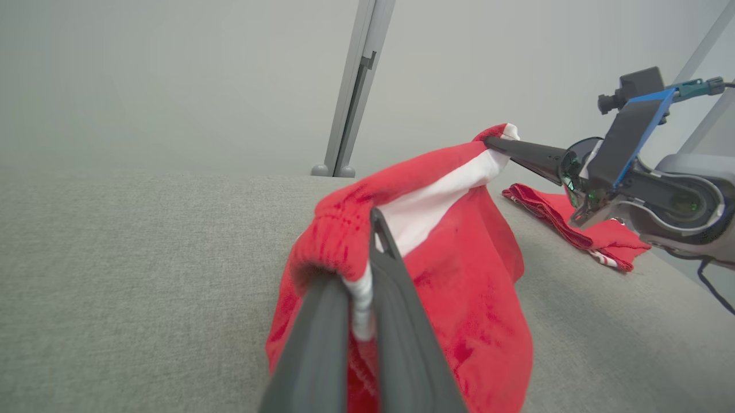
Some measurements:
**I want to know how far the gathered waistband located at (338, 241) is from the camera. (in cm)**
7.5 centimeters

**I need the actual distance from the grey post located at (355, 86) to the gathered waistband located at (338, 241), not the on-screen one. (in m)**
0.602 meters

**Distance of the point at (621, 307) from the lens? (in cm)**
28.7 centimeters

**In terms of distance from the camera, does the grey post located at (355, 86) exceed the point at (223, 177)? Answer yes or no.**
yes

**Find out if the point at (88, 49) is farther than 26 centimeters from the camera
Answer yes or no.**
yes

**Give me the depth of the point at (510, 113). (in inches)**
30.5 inches

